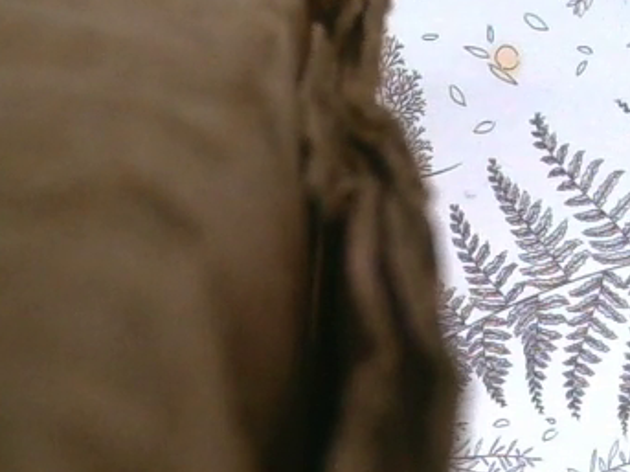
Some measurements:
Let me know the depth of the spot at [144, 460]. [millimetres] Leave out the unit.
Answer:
154
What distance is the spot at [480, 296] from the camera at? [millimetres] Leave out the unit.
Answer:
213
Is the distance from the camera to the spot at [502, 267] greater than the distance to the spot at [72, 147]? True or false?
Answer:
true
